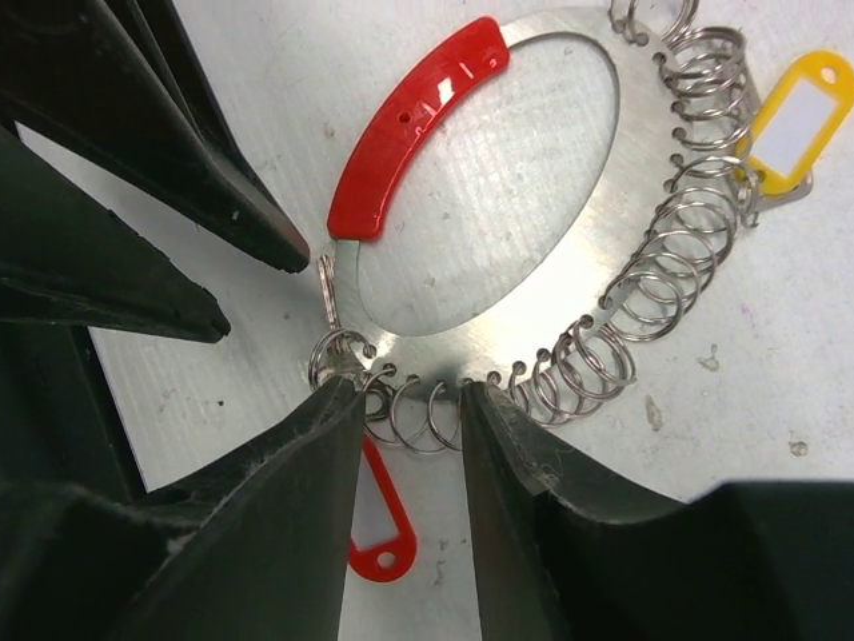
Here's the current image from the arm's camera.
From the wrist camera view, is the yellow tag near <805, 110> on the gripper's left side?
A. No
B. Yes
A. No
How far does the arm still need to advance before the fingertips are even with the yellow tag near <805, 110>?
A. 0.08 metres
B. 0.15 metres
A. 0.08 metres
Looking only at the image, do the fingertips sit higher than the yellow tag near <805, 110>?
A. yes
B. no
B. no
